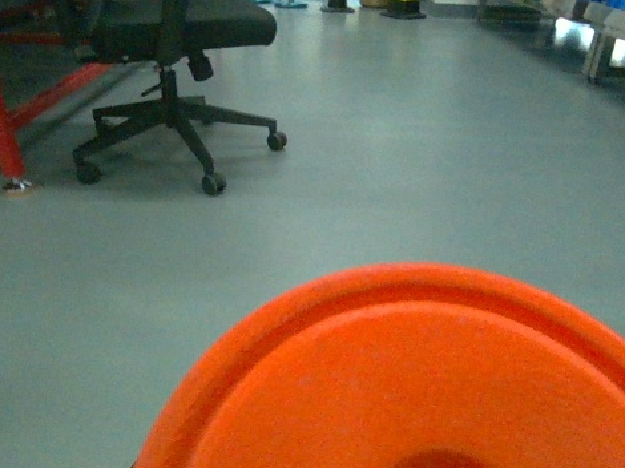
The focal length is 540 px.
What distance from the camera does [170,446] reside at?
0.284 ft

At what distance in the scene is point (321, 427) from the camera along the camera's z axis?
0.088 meters

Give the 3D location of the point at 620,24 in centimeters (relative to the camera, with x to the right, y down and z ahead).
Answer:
(124.3, -85.0, 215.6)

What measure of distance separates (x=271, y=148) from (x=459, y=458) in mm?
1712

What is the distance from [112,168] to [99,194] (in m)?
0.180

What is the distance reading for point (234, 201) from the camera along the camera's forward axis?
4.698 feet

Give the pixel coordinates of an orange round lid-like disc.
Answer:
(440, 418)

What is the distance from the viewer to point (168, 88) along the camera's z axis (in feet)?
5.298

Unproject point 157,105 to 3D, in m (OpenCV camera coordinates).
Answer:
(-0.462, -0.383, 1.608)

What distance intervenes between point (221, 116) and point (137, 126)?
26.0 cm

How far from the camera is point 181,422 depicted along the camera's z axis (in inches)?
3.43

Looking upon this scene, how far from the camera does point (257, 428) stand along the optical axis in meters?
0.087

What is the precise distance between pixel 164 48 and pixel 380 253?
720 millimetres

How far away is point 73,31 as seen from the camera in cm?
142.0

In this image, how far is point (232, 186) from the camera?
1507 millimetres
